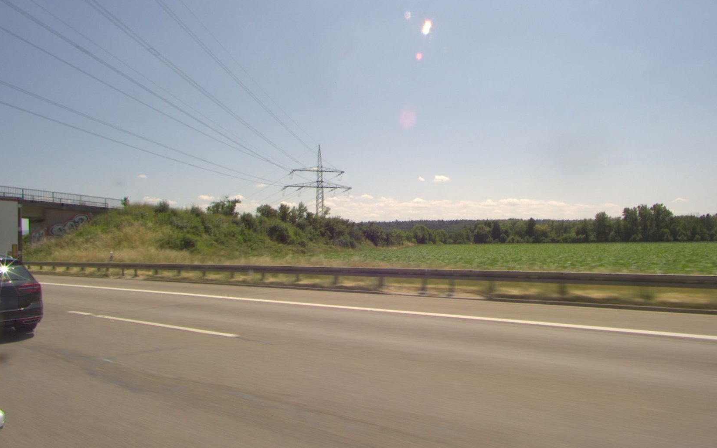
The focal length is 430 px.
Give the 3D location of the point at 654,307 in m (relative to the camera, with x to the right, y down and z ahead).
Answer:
(7.12, 1.92, 9.81)

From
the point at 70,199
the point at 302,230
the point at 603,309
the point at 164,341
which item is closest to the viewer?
the point at 164,341

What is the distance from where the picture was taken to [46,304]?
6642mm

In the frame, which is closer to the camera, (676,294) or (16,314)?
(16,314)

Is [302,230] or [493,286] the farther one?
[302,230]

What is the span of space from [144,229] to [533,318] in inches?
1612

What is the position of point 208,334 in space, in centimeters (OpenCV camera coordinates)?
(-269, 193, 780)

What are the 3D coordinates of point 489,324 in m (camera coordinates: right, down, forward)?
(2.62, 1.92, 8.31)

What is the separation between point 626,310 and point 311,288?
10.2 metres

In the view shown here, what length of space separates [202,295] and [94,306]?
3.43 meters

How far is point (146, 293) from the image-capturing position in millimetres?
15222

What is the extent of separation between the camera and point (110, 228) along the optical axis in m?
42.9

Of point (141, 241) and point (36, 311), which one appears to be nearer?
point (36, 311)

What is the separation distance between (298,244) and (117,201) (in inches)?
952

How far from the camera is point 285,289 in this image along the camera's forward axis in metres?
16.6

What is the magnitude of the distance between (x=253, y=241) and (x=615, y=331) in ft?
167

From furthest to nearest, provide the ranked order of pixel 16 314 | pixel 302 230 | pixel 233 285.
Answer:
pixel 302 230, pixel 233 285, pixel 16 314

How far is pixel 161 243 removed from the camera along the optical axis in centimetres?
3916

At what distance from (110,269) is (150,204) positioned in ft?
87.5

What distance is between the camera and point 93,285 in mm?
19059

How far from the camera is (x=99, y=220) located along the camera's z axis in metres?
45.2

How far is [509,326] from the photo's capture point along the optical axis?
814cm

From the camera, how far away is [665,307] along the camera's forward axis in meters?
9.68
